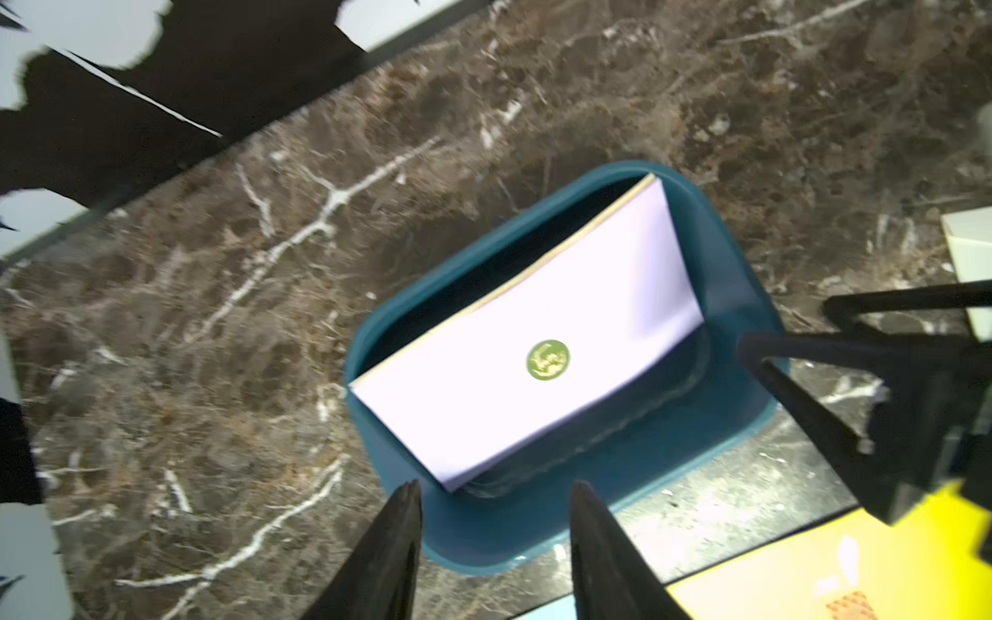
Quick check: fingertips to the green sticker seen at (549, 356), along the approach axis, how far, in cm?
13 centimeters.

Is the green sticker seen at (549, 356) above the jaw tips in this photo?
Yes.

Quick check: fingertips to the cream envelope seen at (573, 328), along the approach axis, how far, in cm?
13 centimeters.

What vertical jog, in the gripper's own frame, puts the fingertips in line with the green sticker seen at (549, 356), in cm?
5 centimeters down.

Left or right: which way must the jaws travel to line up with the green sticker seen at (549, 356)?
Right.

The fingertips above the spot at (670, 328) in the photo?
No.

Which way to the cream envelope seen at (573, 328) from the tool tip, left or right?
Right.

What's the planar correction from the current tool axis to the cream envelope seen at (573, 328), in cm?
6 centimeters right, then 3 centimeters down.

